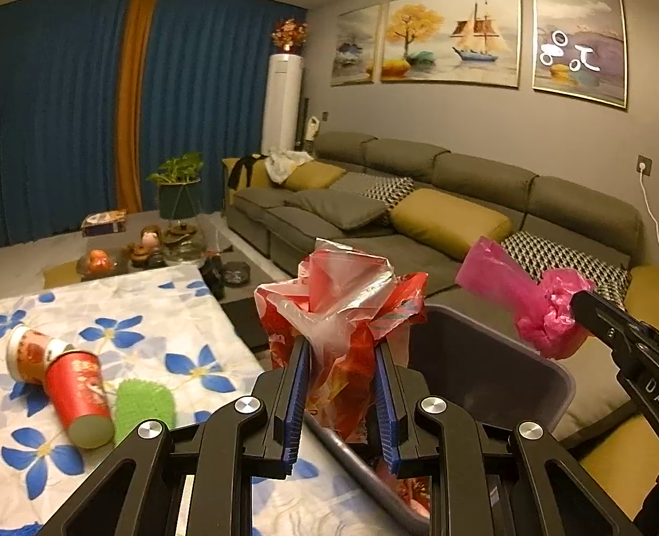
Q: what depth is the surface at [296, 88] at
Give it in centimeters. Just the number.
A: 297.2
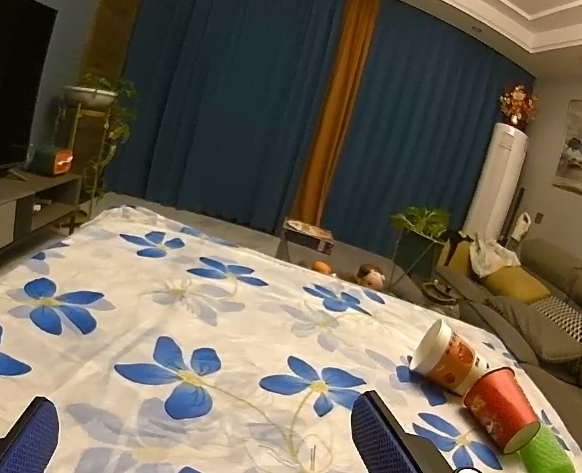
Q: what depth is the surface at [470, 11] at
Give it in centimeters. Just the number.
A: 269.3
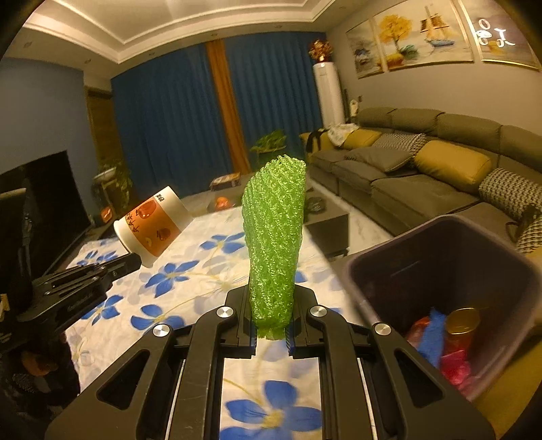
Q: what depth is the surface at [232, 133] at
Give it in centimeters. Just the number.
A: 301.0
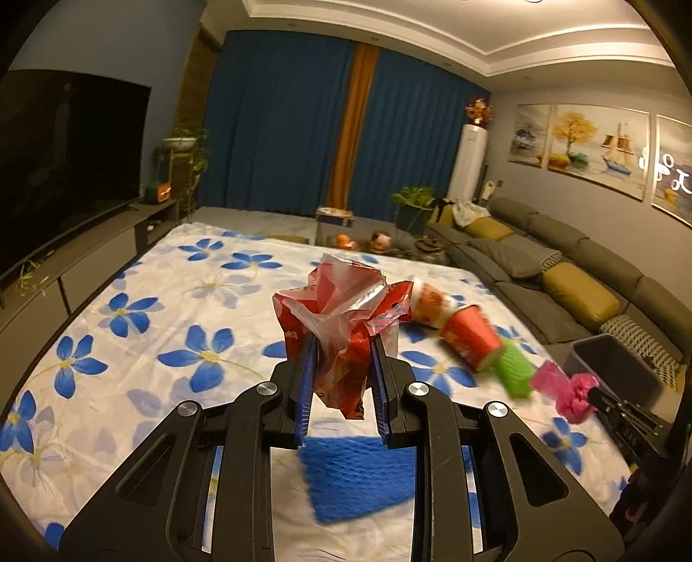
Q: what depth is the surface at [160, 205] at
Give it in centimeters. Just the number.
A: 153.7
